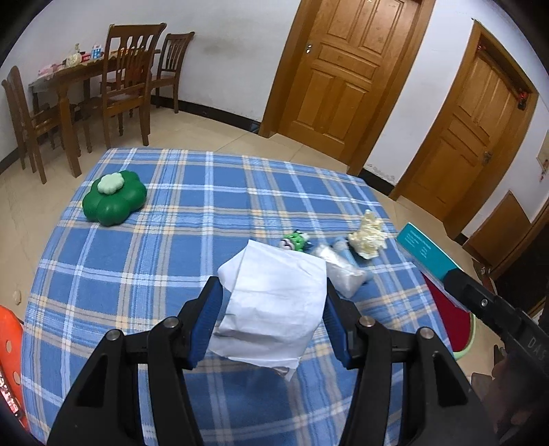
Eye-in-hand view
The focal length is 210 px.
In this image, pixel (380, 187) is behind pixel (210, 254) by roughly 150 cm.
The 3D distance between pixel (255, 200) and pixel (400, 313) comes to 26 cm.
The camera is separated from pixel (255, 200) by 31 cm.
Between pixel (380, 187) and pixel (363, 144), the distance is 43 cm.
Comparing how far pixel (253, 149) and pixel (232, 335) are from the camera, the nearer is pixel (232, 335).
